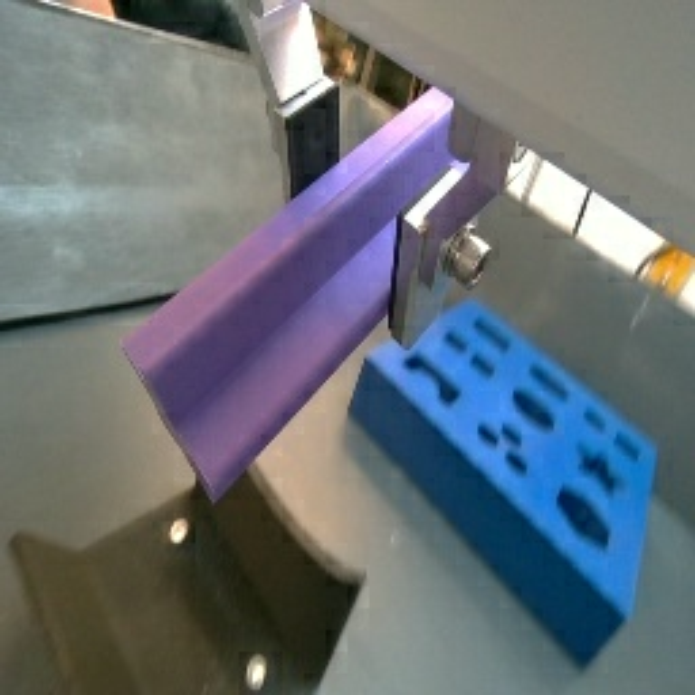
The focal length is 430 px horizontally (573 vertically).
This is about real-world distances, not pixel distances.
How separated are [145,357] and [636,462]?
456 millimetres

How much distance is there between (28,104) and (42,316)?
0.133 meters

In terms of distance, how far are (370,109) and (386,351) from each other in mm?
397

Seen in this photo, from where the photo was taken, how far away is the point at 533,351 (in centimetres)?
49.0

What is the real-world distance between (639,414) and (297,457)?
399 millimetres

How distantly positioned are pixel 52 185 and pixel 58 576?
256 mm

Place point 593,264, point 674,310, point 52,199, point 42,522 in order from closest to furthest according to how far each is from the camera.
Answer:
1. point 42,522
2. point 52,199
3. point 674,310
4. point 593,264

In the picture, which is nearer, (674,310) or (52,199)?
(52,199)

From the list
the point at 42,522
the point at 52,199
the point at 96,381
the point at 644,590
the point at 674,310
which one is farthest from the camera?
the point at 674,310

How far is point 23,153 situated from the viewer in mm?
334

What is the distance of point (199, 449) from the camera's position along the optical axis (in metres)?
0.106

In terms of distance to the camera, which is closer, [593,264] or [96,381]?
[96,381]

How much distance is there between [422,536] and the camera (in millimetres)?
322

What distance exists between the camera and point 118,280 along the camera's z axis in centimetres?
37.0

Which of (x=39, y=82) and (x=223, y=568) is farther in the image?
(x=39, y=82)

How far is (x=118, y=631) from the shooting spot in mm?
207

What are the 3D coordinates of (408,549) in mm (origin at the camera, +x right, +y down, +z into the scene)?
(51, 111, 310)

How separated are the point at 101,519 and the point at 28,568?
6.4 centimetres

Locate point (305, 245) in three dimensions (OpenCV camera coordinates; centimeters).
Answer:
(-1.0, -2.1, 12.0)

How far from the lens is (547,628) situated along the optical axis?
30.2 cm

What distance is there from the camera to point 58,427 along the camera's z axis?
277 mm

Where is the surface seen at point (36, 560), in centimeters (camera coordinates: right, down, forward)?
(-13.7, 7.3, 19.0)

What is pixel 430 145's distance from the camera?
0.149 m
